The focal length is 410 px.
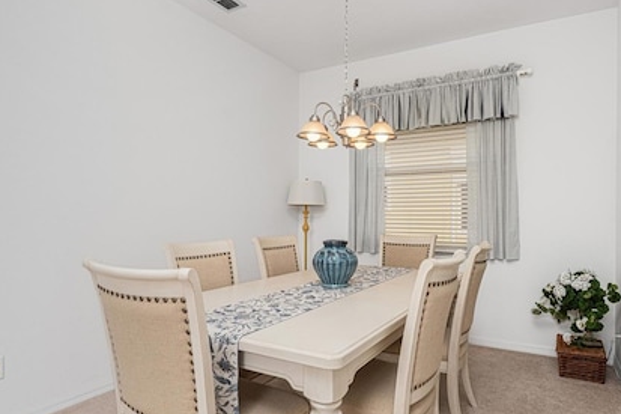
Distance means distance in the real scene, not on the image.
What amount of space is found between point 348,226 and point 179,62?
6.85 ft

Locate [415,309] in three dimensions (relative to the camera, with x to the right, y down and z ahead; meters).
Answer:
(0.34, 0.32, 1.27)

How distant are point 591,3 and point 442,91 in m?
1.17

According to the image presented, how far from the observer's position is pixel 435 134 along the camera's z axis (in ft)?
12.0

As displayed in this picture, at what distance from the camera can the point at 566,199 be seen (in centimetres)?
306

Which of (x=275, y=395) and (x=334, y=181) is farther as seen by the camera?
(x=334, y=181)

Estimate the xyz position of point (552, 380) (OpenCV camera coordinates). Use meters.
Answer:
(1.61, 1.15, 2.59)

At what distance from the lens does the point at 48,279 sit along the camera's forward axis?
7.64 feet

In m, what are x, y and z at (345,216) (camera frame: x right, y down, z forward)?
(0.36, 0.10, 4.14)

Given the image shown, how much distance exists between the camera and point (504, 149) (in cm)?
327

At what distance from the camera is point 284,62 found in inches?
165

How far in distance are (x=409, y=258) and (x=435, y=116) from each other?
132 centimetres

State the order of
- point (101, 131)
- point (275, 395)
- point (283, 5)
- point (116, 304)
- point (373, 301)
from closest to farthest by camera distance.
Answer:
1. point (116, 304)
2. point (275, 395)
3. point (373, 301)
4. point (101, 131)
5. point (283, 5)

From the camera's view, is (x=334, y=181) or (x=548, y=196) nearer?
(x=548, y=196)

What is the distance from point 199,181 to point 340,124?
4.85 ft

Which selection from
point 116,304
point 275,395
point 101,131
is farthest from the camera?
point 101,131

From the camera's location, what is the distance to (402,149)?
151 inches

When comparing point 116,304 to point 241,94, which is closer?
point 116,304

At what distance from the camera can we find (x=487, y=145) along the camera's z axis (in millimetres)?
3343

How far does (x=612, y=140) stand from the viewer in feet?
9.48

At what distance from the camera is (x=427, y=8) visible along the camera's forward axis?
303 cm

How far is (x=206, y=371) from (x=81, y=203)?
1819mm

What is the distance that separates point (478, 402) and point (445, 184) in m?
1.87
